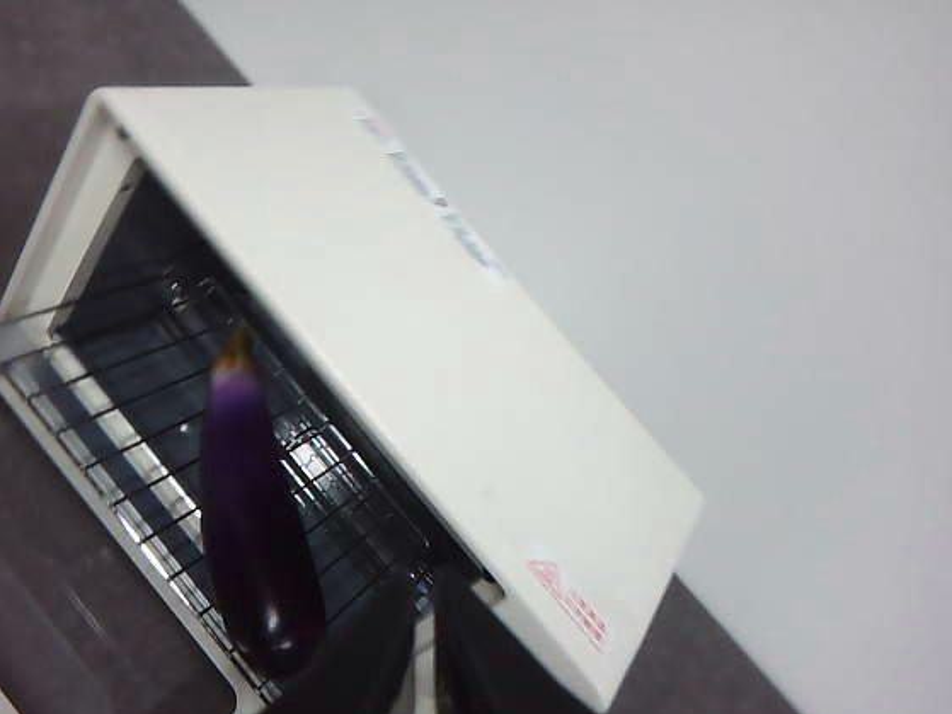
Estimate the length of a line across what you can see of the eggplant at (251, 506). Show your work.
True size ~ 4.5 cm
Edges: (201, 521), (291, 495)
Apparent size = sqrt((291 - 201)**2 + (521 - 495)**2) = 94 px
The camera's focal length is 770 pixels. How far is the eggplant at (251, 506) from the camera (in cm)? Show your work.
Distance = focal length * true size / apparent size = 770 * 4.5 / 94 = 36.9 cm
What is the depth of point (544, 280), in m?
0.766
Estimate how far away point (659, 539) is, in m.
0.419
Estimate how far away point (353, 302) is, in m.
0.375
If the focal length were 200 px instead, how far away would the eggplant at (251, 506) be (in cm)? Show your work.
Distance = focal length * true size / apparent size = 200 * 4.5 / 94 = 9.6 cm
